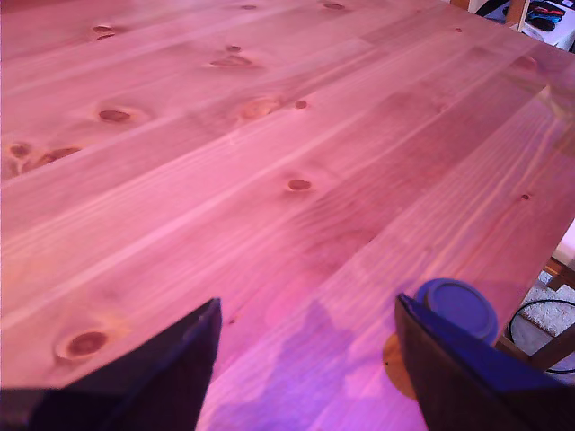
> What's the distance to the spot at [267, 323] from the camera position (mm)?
Somewhere near 206 millimetres.
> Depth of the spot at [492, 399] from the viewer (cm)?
Maybe 7.7 centimetres.
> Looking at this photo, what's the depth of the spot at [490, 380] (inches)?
It's 3.1 inches away.
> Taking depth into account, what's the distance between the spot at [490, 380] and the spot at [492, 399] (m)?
0.004 metres
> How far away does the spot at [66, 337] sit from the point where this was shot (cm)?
Maybe 19.1 centimetres.
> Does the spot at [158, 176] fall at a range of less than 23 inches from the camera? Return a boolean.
True
